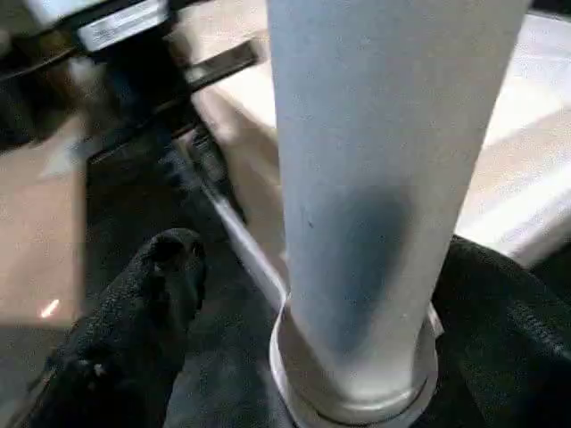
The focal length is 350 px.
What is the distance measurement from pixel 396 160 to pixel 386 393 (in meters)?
0.075

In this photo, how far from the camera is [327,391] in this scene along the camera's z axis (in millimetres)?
104

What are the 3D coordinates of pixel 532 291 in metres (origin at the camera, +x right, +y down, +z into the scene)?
(0.048, 0.015, 0.069)

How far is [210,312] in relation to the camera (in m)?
0.187

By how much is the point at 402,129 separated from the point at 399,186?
0.010 meters

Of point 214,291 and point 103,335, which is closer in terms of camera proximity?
point 103,335

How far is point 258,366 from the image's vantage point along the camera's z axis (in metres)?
0.164

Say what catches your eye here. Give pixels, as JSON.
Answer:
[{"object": "leg", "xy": [376, 177]}]

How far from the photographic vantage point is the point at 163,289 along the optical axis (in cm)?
7.2

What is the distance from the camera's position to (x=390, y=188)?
0.062 m

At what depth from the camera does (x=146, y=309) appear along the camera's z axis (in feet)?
0.217

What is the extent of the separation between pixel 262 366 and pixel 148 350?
0.111 meters

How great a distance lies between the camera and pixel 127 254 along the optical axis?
22.0cm

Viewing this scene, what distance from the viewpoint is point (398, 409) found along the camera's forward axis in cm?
10.3

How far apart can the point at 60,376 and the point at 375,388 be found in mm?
80

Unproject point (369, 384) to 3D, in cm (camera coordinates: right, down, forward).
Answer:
(2.4, 4.8, 10.0)

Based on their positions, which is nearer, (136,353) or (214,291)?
(136,353)
